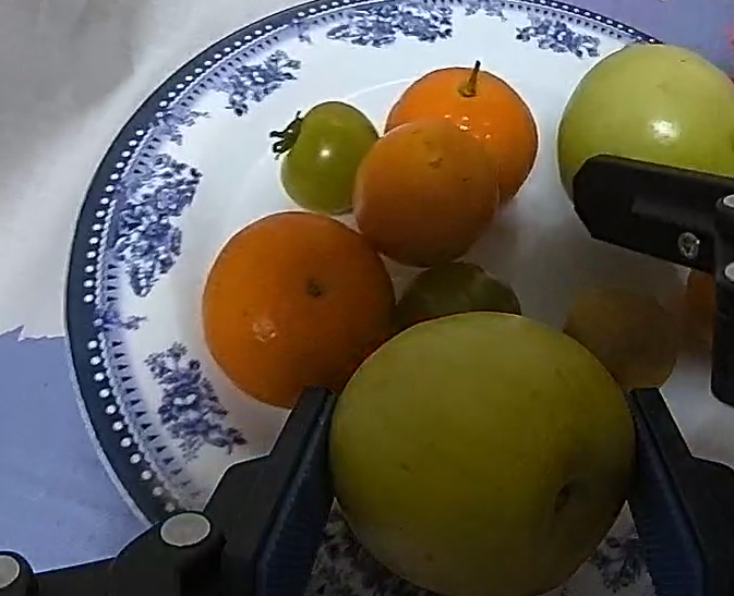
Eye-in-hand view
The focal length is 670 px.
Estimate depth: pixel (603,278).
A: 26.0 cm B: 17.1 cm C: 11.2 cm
B
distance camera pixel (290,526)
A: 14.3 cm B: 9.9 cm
B
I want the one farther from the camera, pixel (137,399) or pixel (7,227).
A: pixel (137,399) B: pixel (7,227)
B
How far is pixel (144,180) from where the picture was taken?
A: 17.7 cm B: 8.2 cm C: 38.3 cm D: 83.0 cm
A
